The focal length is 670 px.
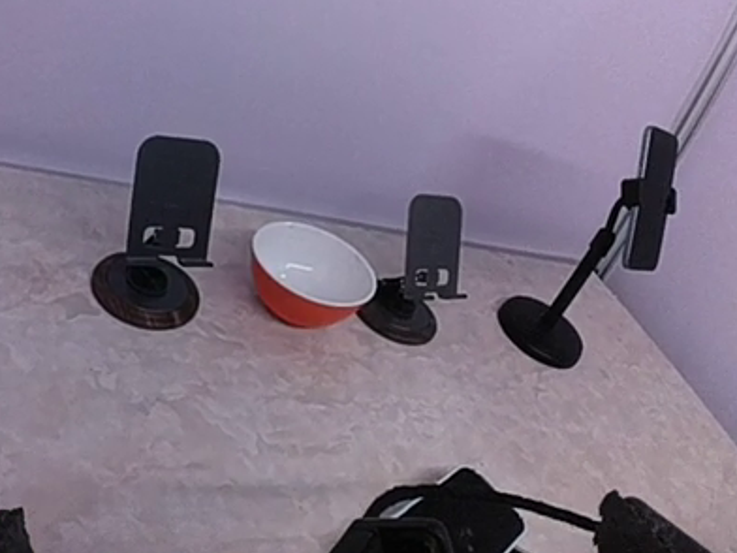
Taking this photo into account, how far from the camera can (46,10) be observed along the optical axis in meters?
0.535

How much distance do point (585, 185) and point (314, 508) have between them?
27.07 inches

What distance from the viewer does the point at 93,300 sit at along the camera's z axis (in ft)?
1.651

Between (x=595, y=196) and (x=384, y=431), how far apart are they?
23.72 inches

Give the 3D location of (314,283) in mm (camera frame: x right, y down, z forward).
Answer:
(-50, 6, 626)

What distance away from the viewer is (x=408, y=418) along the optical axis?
55.8 centimetres

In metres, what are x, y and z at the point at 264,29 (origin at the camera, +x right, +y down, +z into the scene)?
(-0.103, -0.248, 0.631)

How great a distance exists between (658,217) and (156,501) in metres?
0.544

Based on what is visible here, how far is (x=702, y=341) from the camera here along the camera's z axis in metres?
0.911

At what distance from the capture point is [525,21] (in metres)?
0.737

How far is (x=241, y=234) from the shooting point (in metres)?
0.676

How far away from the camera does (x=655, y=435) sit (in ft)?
2.313

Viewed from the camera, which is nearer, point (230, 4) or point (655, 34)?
point (230, 4)

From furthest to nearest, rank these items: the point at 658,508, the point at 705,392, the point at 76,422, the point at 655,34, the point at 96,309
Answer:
1. the point at 705,392
2. the point at 655,34
3. the point at 658,508
4. the point at 96,309
5. the point at 76,422

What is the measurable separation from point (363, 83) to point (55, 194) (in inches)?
13.79

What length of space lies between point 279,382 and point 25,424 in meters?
0.206

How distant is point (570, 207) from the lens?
963 millimetres

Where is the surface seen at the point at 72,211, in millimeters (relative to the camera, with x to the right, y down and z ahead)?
(-277, -58, 578)

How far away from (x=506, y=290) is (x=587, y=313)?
0.143 meters

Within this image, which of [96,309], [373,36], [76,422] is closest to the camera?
[76,422]

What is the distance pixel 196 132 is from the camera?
2.223 ft

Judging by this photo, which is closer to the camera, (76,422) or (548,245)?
(76,422)

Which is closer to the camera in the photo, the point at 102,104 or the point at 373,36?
the point at 102,104
